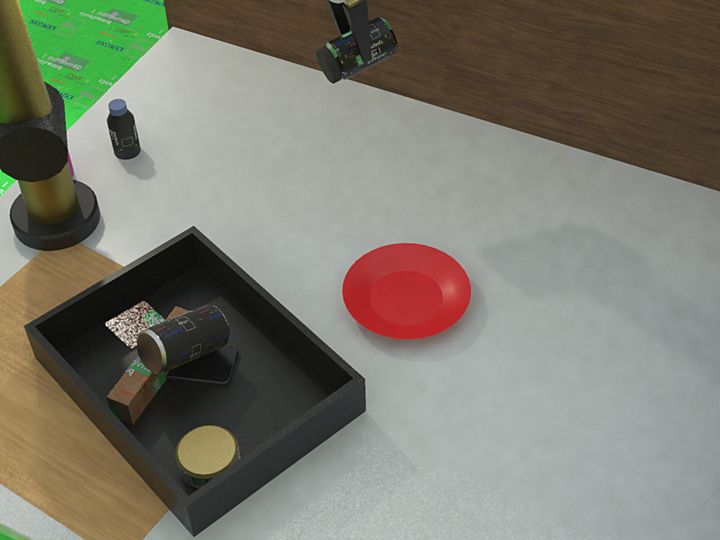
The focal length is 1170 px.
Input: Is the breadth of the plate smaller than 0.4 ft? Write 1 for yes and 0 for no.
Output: 0
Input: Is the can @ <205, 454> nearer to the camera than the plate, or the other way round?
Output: can
